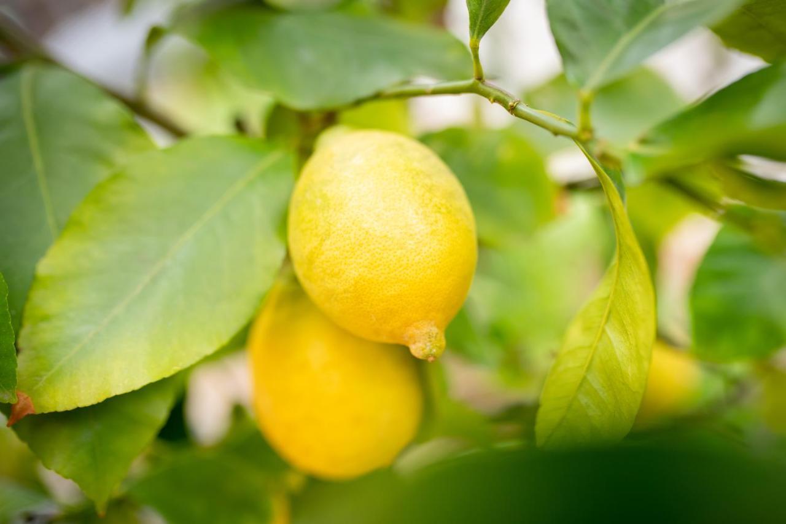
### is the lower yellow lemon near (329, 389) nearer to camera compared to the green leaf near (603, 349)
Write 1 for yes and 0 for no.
0

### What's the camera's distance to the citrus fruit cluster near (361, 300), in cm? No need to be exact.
Approximately 30 cm.

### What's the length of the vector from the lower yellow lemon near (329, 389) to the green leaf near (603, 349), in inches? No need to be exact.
About 4 in, straight-line.

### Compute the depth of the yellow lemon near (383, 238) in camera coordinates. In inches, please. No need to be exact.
Its depth is about 12 in.

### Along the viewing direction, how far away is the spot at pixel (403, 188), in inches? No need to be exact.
Approximately 12 in.

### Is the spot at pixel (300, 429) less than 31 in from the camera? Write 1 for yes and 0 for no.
1

